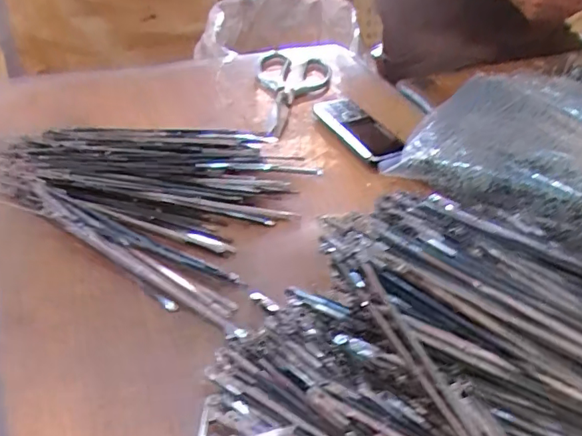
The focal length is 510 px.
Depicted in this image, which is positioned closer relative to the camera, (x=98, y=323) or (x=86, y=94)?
(x=98, y=323)

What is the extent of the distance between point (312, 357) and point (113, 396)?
127mm

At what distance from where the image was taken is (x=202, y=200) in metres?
0.458

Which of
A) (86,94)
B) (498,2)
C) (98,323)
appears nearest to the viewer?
(98,323)

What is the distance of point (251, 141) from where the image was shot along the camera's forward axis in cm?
52.1

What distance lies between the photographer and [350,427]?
0.918 ft

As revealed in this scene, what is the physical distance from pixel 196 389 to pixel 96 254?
14.7cm

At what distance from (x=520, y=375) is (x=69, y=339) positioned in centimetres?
29.7

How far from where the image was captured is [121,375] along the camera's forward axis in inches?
13.26

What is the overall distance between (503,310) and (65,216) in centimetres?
33.7

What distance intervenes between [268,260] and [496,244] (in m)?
0.177

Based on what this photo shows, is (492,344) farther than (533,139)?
No

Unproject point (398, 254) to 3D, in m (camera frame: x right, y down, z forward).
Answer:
(0.070, 0.024, 0.326)

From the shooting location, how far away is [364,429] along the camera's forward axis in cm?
27.9

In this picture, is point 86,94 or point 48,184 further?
point 86,94

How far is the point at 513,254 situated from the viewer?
0.330 metres

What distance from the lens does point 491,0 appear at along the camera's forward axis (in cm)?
79.3

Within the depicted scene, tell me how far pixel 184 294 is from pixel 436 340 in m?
0.187

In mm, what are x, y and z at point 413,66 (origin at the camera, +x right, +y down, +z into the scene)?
(207, -257, 847)

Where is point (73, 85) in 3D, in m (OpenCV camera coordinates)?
(-0.251, -0.154, 0.603)

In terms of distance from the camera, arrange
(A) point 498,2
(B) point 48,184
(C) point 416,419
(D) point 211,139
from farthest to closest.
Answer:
(A) point 498,2
(D) point 211,139
(B) point 48,184
(C) point 416,419

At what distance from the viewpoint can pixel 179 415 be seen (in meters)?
0.310

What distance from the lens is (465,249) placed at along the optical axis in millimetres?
326
